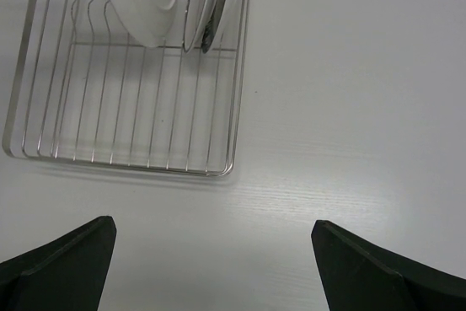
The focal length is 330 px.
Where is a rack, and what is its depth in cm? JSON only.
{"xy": [99, 99], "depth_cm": 54.3}
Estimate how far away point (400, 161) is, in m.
0.48
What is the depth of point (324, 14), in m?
0.52
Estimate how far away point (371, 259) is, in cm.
9.4
